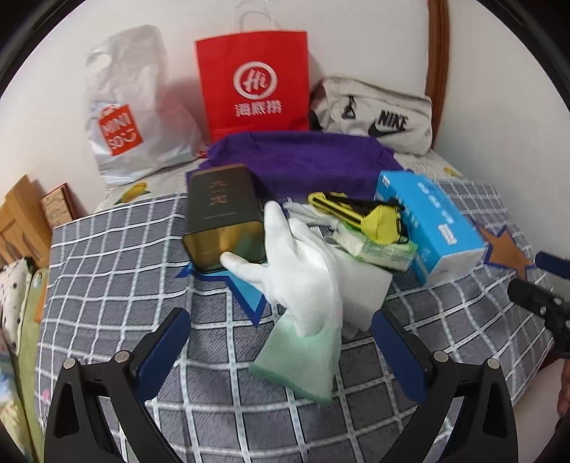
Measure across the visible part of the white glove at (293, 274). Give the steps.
Actual size ≈ 6.6 cm
Endpoints: (269, 302), (324, 242)
Size in pixels = √((324 − 269)² + (302 − 242)²) = 81 px
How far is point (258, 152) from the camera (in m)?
0.420
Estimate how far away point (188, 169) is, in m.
0.401
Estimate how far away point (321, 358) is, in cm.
13.8
